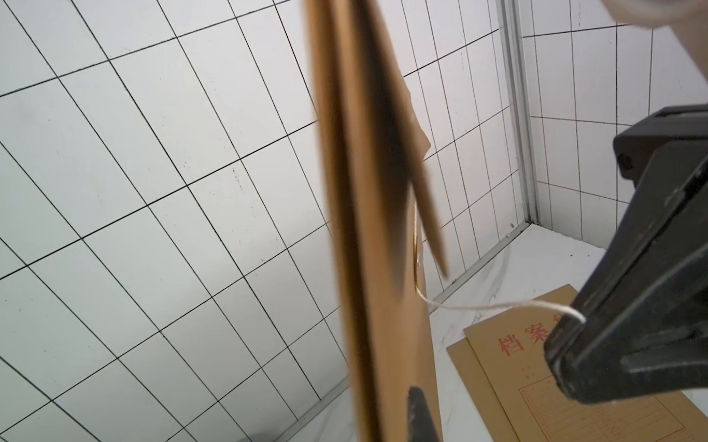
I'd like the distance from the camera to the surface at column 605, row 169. It's about 669 mm away.
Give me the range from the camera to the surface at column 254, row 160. Its depth is about 530 mm.
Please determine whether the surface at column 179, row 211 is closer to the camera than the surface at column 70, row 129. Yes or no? no
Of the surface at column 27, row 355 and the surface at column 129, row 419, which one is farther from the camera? I'd go with the surface at column 129, row 419.
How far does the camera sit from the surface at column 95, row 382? It's roughly 519 mm from the lens.
